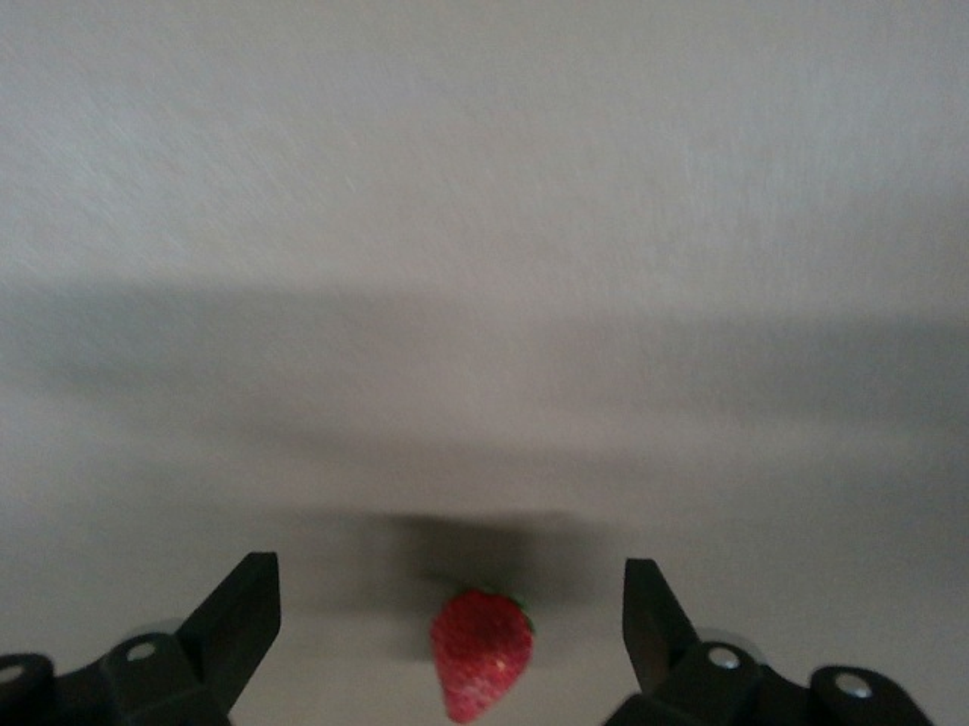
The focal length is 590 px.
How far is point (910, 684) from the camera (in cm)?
19.6
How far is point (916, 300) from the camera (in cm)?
17.2
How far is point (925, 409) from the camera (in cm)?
17.9
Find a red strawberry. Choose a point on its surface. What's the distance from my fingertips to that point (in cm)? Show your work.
Where the fingertips would meet: at (452, 591), depth ≈ 16.4 cm
Red strawberry: at (482, 631), depth ≈ 17.4 cm
Forward = object depth − fingertip depth = 17.4 − 16.4 = 1.0 cm
Right of the fingertips ≈ 0.8 cm
Down from the fingertips ≈ 1.6 cm
Distance = √(forward² + right² + down²) = √(1.0² + 0.8² + 1.6²) = 2.0 cm
